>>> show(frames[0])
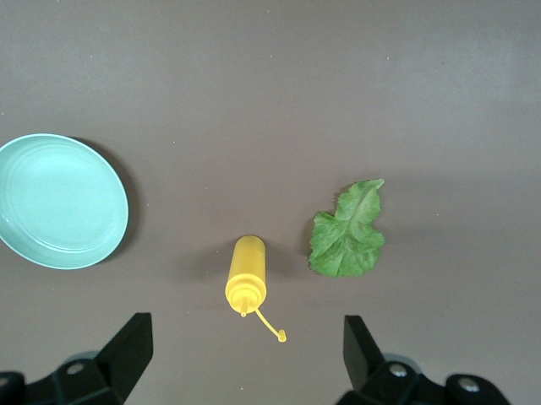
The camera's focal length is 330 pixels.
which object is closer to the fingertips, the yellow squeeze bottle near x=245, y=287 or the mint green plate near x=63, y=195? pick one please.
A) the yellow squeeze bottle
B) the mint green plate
A

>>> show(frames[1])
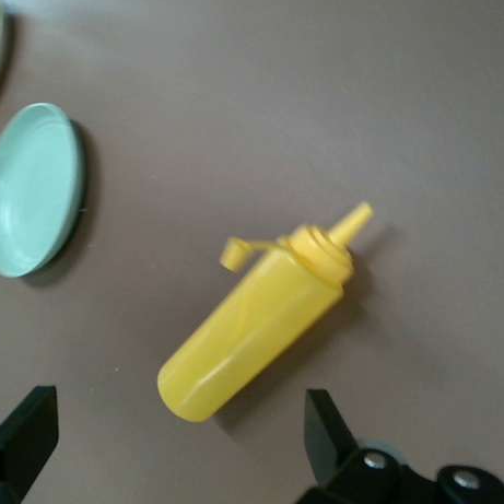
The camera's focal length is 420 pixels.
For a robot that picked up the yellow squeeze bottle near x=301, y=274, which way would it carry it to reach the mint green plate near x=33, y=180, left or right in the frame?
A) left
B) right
A

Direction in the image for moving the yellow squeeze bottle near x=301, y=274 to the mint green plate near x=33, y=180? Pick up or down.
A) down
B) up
B

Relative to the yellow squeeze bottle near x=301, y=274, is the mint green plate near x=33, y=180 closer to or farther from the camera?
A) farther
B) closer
A

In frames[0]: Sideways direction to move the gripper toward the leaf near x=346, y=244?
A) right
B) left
A

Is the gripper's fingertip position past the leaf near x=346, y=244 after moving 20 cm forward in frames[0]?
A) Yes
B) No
B

